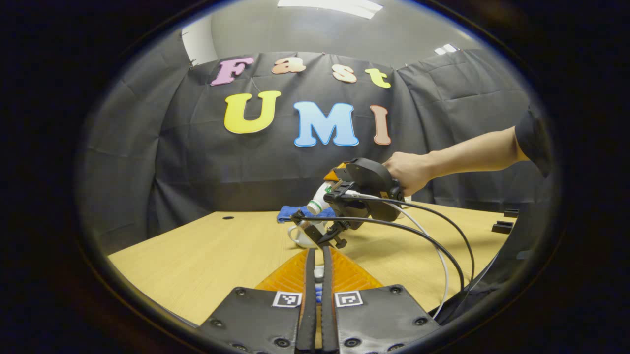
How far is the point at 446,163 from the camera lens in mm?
226

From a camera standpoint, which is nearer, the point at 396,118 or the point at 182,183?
the point at 182,183

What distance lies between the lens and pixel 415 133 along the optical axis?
93.0cm

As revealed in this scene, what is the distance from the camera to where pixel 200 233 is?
1.467ft

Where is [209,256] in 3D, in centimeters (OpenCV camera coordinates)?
(-28.3, 22.7, 29.6)

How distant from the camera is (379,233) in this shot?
0.45 m

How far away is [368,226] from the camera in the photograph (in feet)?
1.73

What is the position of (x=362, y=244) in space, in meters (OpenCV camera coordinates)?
(0.125, 0.200, 0.389)

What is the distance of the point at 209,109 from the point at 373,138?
1093 mm

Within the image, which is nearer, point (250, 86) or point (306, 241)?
point (306, 241)

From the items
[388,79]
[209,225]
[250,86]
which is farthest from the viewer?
[388,79]

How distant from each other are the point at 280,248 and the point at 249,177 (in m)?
0.54

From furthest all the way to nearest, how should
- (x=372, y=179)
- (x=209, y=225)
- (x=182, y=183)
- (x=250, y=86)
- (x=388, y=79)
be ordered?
1. (x=388, y=79)
2. (x=250, y=86)
3. (x=182, y=183)
4. (x=209, y=225)
5. (x=372, y=179)

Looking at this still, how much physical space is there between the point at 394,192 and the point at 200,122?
109.0 centimetres

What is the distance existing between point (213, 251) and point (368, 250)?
424 mm

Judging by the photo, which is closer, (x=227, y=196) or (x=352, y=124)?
(x=227, y=196)

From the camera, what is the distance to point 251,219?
673 millimetres

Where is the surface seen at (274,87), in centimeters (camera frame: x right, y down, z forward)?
(-27.0, -68.3, 82.4)

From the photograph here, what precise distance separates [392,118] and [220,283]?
1.29 meters

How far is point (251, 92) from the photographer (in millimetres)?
796

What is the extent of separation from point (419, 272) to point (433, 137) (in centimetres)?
99.6

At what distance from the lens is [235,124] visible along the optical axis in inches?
30.57

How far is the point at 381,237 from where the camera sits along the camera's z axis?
419mm
